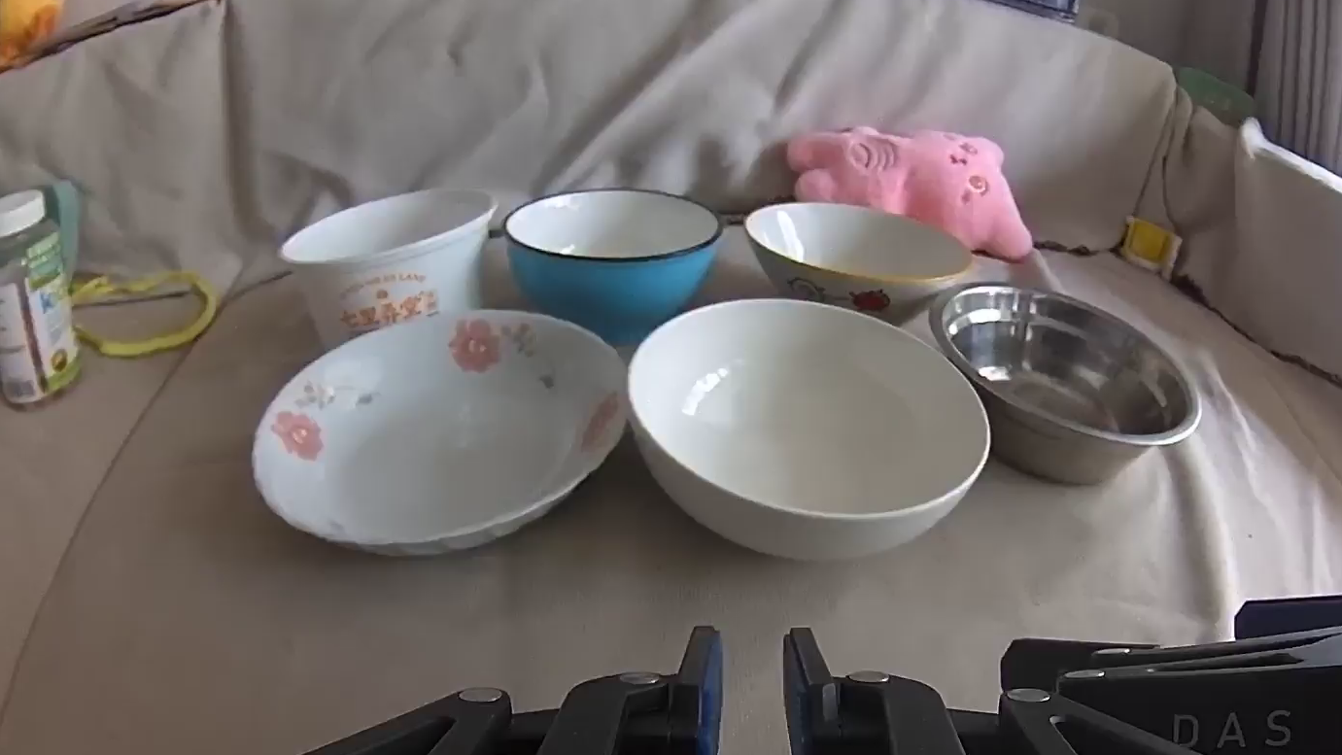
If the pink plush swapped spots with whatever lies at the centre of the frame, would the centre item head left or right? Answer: Right.
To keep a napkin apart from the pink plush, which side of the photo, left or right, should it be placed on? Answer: Left.
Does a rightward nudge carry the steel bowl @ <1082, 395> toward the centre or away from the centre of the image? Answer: Away from the centre.
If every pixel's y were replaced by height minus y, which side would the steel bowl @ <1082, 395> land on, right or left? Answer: Right.
